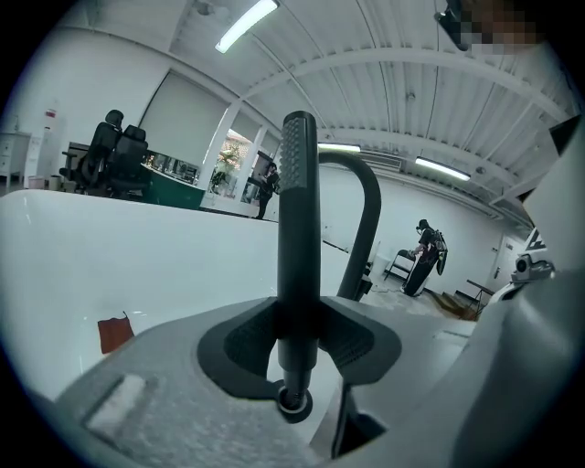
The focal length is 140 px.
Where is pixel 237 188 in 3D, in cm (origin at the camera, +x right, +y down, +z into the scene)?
(-148.2, -108.3, 340.6)

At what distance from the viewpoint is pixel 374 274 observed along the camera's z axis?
9.304ft

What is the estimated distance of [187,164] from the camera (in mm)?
2398

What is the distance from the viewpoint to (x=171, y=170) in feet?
7.258

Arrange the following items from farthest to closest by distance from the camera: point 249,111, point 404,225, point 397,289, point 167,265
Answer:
point 404,225
point 249,111
point 397,289
point 167,265

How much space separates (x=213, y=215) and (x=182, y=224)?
0.640ft

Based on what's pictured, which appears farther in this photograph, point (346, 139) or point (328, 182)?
point (328, 182)

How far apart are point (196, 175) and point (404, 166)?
17.407ft

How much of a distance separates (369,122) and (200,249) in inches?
132.94

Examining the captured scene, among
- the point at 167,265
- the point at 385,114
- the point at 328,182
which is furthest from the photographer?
the point at 328,182

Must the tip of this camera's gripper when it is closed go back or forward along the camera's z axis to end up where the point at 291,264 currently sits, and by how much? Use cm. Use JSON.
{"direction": "back", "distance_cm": 2.5}

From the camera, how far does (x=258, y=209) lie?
4.083 metres

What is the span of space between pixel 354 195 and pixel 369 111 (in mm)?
2387

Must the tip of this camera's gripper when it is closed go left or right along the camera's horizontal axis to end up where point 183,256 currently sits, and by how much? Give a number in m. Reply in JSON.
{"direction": "left", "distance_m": 0.412}

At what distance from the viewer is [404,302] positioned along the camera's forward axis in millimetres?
1766

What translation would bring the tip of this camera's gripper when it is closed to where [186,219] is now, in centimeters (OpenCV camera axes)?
(-47.6, -9.7, 40.7)

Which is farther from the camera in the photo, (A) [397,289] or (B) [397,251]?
(B) [397,251]

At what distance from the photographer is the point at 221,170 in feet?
9.784

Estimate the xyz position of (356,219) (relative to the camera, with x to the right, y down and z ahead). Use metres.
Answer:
(1.855, -0.295, 3.878)

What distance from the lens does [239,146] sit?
9.922 feet

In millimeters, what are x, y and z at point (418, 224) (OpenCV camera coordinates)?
(3344, -143, 2953)

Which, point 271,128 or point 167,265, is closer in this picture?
point 167,265

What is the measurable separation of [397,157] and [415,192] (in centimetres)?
124.8

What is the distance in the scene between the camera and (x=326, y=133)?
2925 millimetres

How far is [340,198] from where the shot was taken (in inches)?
162.78

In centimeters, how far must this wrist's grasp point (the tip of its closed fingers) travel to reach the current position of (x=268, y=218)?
441.5

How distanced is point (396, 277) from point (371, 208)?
4173 millimetres
